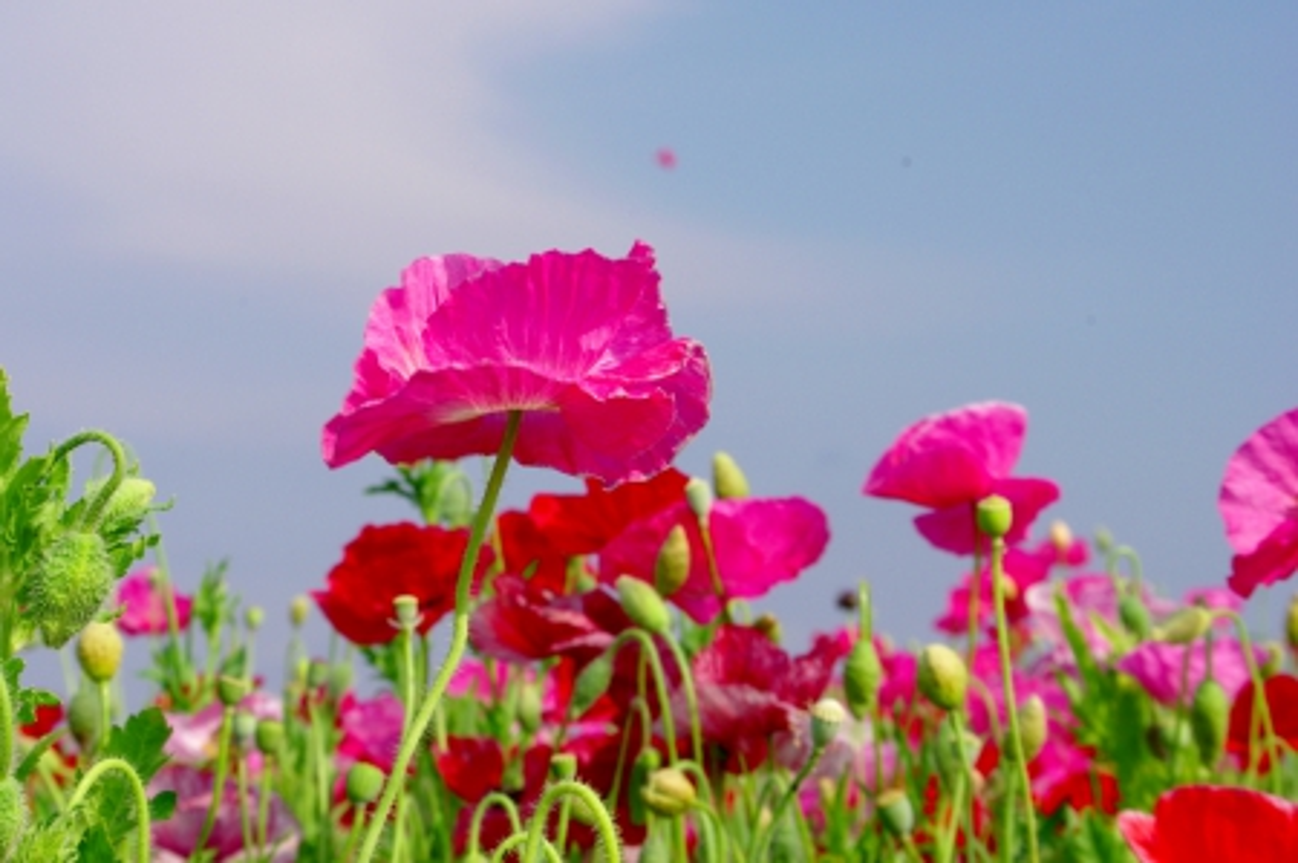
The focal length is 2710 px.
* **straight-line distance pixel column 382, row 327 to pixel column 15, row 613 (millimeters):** 89
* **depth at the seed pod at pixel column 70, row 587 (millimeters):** 502
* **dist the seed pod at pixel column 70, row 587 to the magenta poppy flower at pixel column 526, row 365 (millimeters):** 95
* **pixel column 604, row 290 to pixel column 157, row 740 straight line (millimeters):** 140
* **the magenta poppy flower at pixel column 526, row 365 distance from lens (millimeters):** 517
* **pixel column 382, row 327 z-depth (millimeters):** 531
